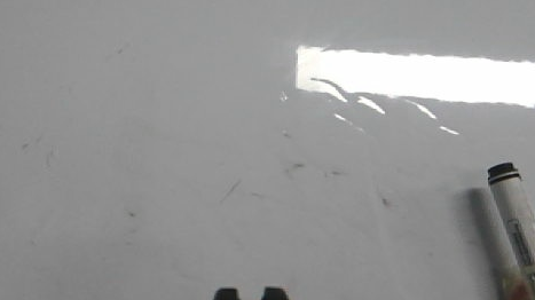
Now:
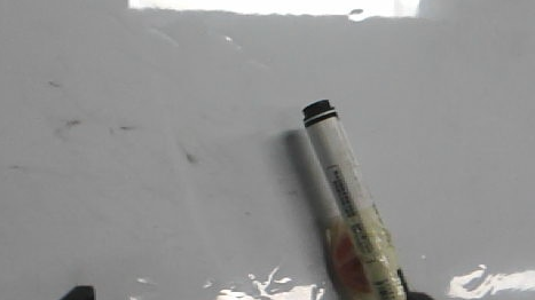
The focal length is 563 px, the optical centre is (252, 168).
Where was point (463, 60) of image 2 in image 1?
out of view
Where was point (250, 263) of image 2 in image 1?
[429, 298]
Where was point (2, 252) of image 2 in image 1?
[240, 256]
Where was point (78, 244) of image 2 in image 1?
[293, 259]
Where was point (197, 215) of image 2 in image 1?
[388, 250]
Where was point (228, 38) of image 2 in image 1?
[424, 108]
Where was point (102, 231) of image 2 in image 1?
[312, 252]
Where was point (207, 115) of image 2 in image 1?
[402, 169]
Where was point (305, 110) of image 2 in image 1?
[490, 170]
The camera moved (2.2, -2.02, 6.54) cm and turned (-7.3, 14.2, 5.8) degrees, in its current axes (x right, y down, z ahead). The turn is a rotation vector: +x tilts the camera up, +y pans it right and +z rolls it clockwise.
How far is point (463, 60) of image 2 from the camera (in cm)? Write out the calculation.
In image 1: out of view, so can't triangulate
Depth: about 30.1 cm
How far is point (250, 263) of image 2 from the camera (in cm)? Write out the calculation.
In image 1: (429, 298)
Lens distortion: small
Corrected for the turn = (429, 298) rotated by (7.3, -14.2, -5.8) degrees = (290, 209)
Disparity in y = 209 - 263 = -54 px
Pixels from centre = 209 - 168 = 41 px
Depth = (focal length * move down - pixels from centre * move ahead) / disparity = (563 * (-2.02) - 41 * 6.54) / (-54) = (-1137.26 - 268.14) / (-54) = -1405.4 / (-54) = 26.0 cm
